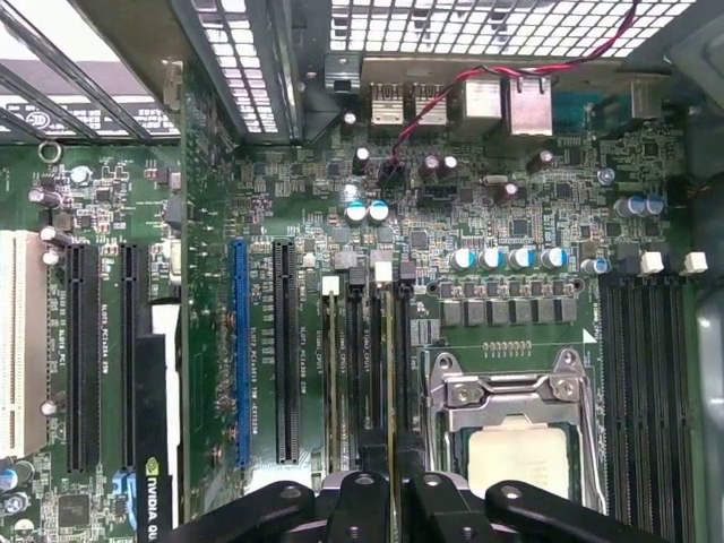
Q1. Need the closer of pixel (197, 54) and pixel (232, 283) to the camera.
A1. pixel (197, 54)

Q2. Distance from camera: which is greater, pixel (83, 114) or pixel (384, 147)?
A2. pixel (384, 147)

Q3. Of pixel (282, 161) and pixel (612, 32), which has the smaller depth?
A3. pixel (612, 32)

